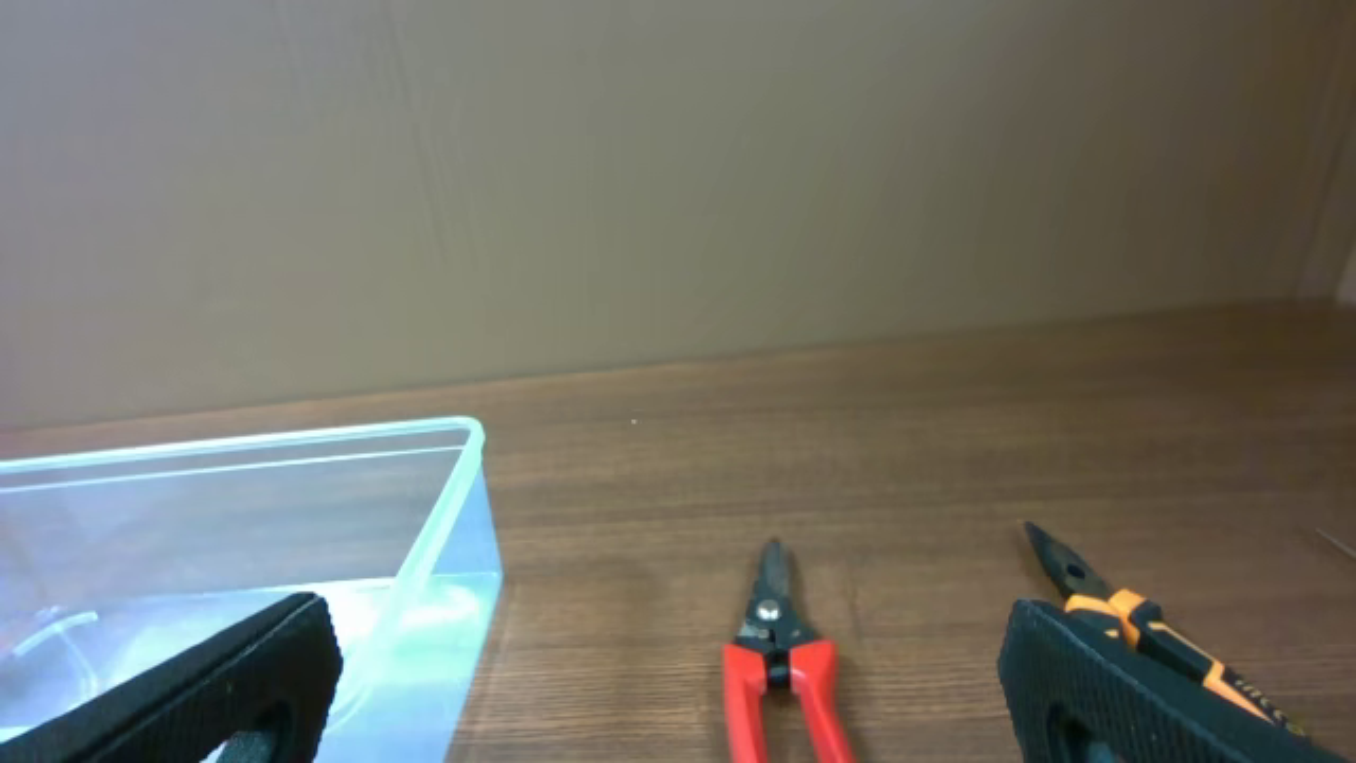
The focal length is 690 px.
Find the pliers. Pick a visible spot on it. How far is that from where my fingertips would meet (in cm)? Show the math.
Where the fingertips would meet: pixel (670, 631), depth: about 9.5 cm
Pliers: pixel (778, 655), depth: about 30.5 cm
Forward = object depth - fingertip depth = 30.5 - 9.5 = 21.0 cm
Right of the fingertips: about 4.8 cm
Down from the fingertips: about 8.8 cm
Total distance = sqrt(forward^2 + right^2 + down^2) = sqrt(21.0^2 + 4.8^2 + 8.8^2) = 23.3 cm
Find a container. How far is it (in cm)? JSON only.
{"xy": [162, 537], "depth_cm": 37.2}
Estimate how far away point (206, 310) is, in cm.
62.8
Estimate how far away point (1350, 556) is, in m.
0.328
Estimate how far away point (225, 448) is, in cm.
35.4
